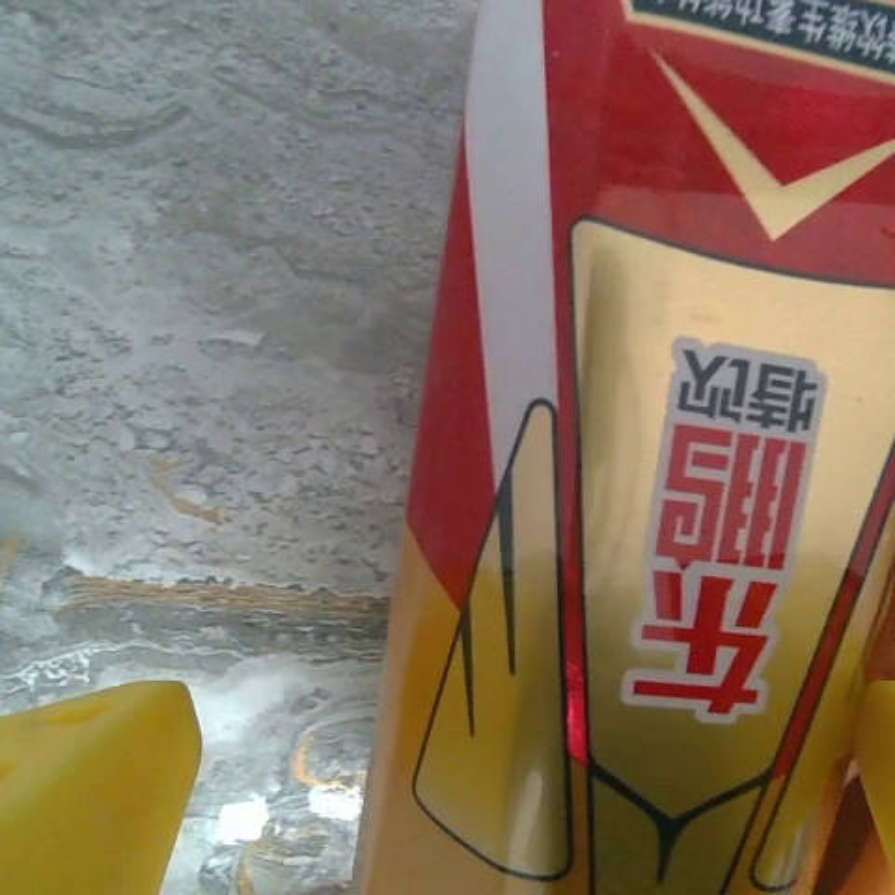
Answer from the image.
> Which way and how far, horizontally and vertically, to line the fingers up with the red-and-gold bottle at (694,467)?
16 mm to the right, 39 mm up
